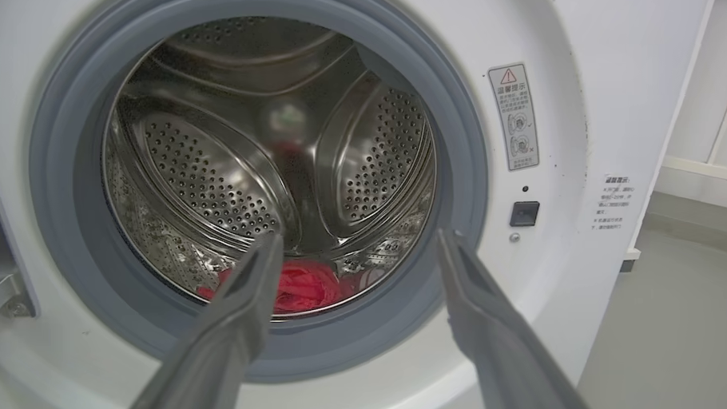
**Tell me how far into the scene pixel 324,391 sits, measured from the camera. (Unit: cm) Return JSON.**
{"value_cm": 38.6}

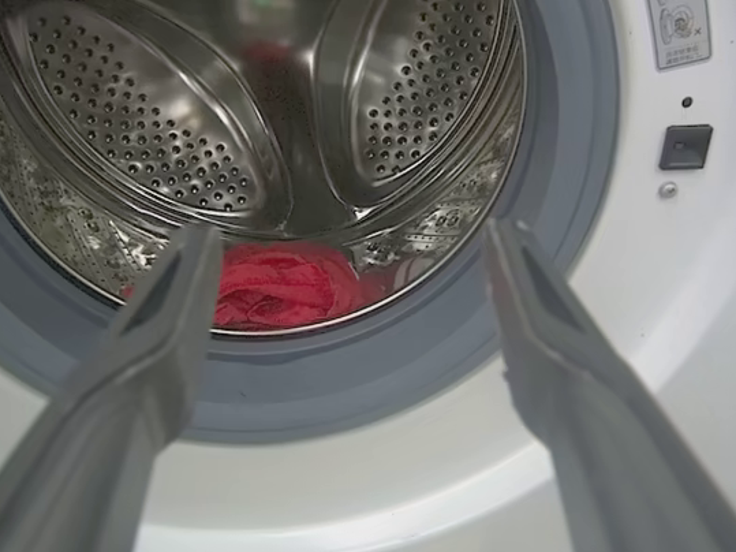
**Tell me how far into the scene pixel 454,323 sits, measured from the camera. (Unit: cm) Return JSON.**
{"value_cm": 37.4}

